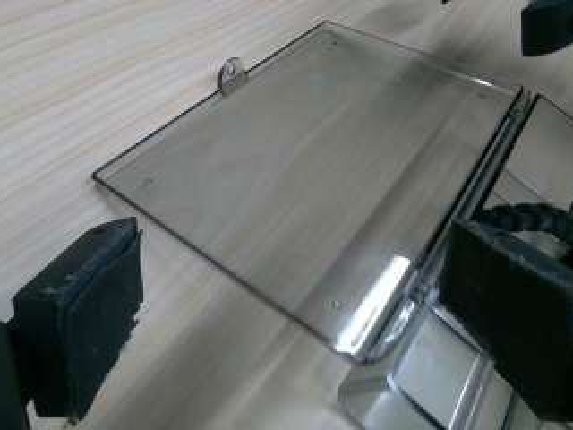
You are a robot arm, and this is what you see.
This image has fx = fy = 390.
The z-distance from the camera to pixel [439, 131] is 10 in.
The z-distance from the camera to pixel [317, 36] is 10 in.
The z-distance from the camera to pixel [547, 124] is 11 in.
The z-distance from the camera to pixel [298, 255] is 7 in.
The z-distance from the camera to pixel [475, 199] is 6 in.
The z-distance from the camera to pixel [518, 185] is 10 in.
Measured point to point, pixel [298, 255] and pixel [317, 36] are 6 in apart.
